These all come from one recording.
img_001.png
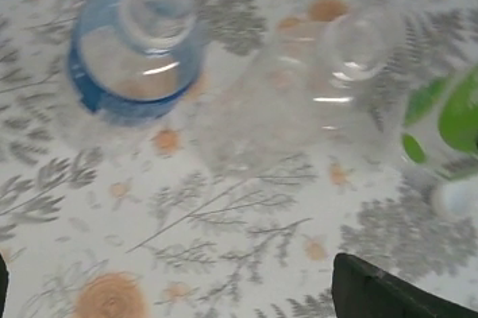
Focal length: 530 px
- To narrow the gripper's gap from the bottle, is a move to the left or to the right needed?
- Left
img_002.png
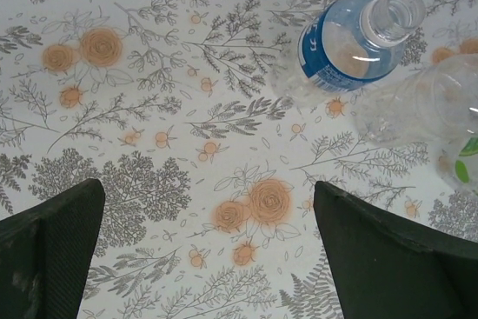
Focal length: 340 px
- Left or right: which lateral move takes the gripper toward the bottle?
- Right
